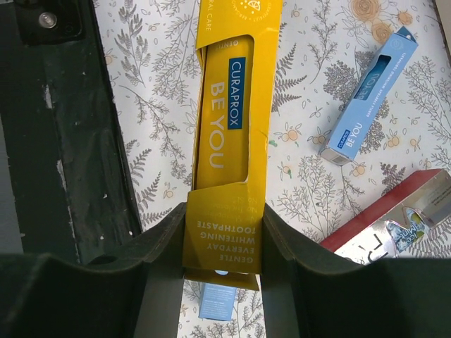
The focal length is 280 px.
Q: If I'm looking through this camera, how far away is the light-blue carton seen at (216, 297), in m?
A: Measured from the camera, the light-blue carton seen at (216, 297) is 0.276 m away.
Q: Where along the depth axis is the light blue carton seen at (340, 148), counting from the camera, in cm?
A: Relative to the camera, the light blue carton seen at (340, 148) sits at a depth of 29.8 cm.
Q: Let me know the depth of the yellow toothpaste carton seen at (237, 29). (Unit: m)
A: The yellow toothpaste carton seen at (237, 29) sits 0.115 m from the camera.
